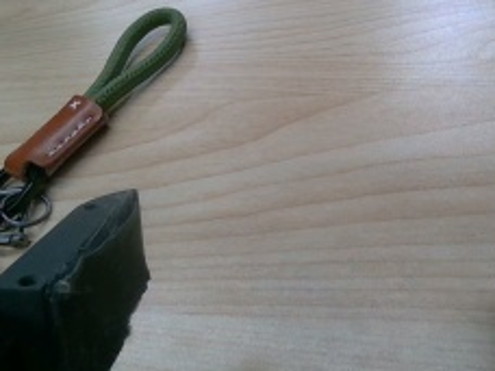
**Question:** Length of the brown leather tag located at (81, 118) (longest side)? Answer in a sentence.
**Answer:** The longest side of the brown leather tag located at (81, 118) is approximately 3.8 centimetres.

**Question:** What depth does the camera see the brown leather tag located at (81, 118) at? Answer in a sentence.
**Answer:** The depth of the brown leather tag located at (81, 118) is 17.8 centimetres.

